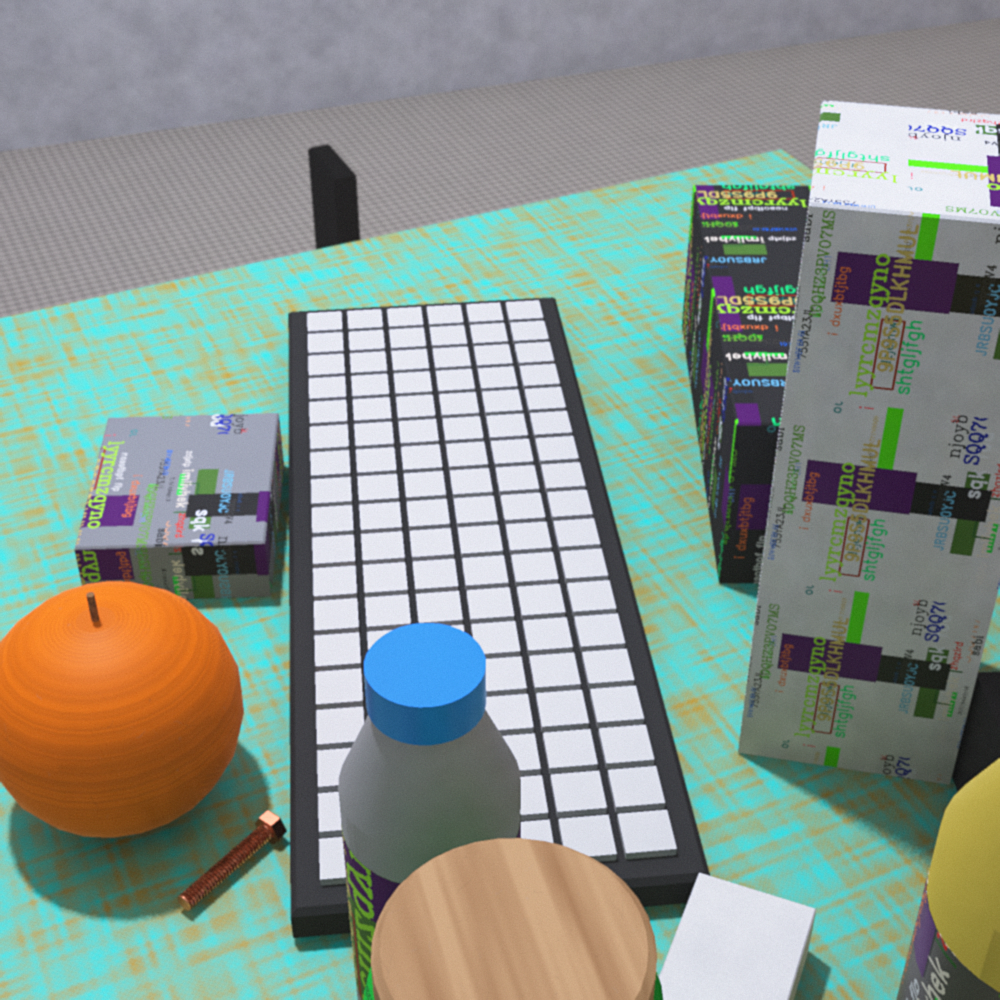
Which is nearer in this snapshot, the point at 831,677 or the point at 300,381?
the point at 831,677

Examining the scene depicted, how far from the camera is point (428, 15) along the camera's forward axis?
285.1 cm

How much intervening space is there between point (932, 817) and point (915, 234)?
8.21 inches

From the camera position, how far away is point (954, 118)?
1.520 ft

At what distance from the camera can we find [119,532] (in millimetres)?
602

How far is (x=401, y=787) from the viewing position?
0.39 meters

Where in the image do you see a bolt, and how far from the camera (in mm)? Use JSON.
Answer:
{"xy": [234, 858], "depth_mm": 503}

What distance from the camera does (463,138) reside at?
2787 millimetres

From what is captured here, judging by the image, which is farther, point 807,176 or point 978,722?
point 807,176

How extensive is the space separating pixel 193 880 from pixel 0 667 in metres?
0.09

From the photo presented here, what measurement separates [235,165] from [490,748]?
243.1cm

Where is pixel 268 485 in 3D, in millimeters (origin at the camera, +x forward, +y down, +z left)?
(625, -6, 92)

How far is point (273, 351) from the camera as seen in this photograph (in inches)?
29.79

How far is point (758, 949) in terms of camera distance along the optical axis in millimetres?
460

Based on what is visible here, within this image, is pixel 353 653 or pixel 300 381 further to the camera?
pixel 300 381

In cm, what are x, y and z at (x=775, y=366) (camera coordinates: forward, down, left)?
(60.4, -5.1, -10.5)

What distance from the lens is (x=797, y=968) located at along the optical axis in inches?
17.90

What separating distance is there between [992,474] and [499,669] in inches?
7.35
